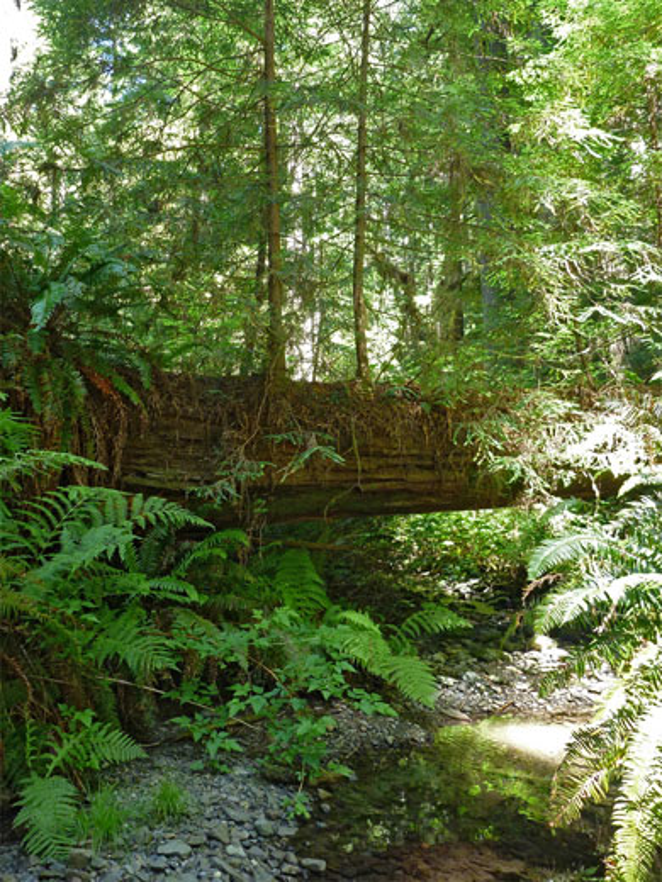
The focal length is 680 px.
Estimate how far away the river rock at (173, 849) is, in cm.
295.1
